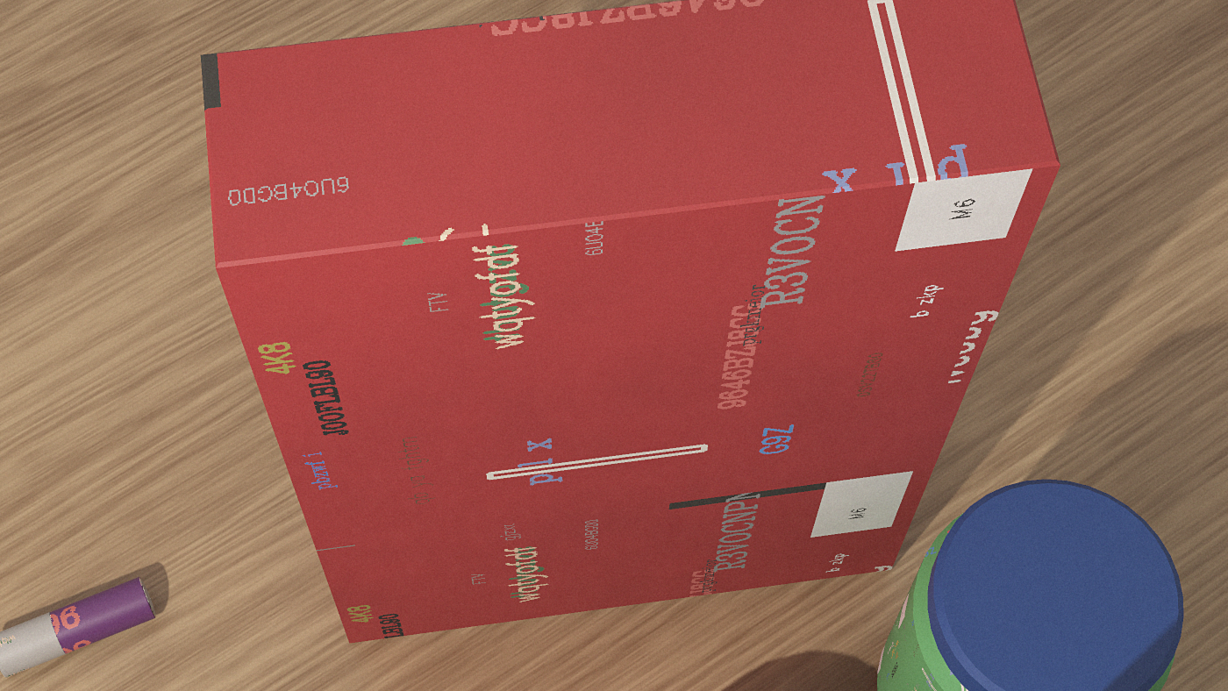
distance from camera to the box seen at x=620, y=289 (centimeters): 45
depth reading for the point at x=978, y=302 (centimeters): 49
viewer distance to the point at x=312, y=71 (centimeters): 44
